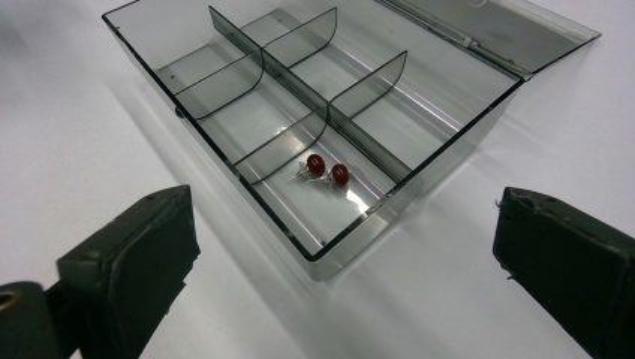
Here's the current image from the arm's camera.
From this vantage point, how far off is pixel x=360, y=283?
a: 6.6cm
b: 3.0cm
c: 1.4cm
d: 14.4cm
d
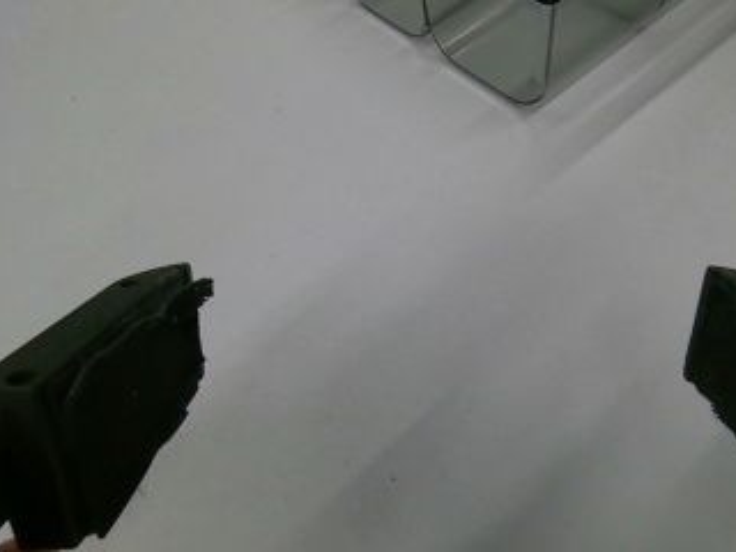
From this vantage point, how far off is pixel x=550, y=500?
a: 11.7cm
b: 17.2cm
a
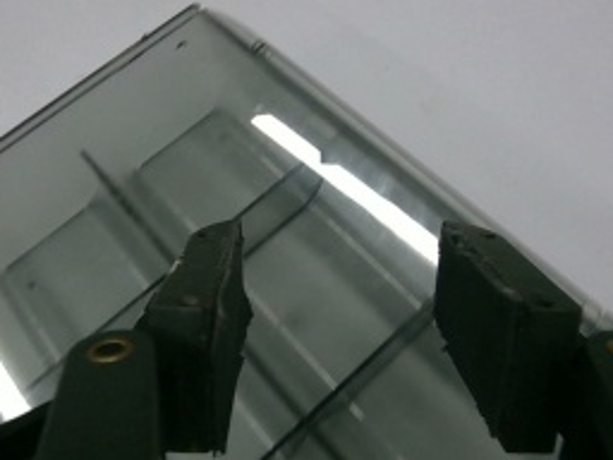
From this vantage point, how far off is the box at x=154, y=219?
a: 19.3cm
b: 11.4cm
a
